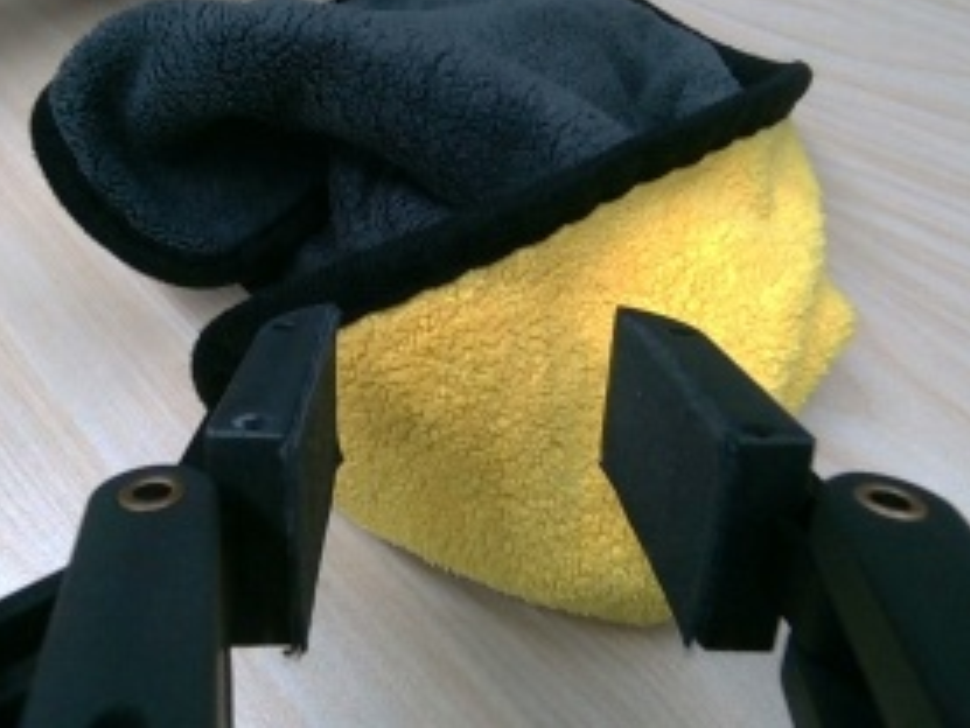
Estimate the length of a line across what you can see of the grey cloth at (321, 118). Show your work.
True size ≈ 16.6 cm
Opposite edges: (51, 175), (699, 39)
Size in the image = √((699 - 51)² + (175 - 39)²) = 662 px
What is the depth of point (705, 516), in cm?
7.1
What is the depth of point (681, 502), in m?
0.076
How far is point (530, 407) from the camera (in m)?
0.135
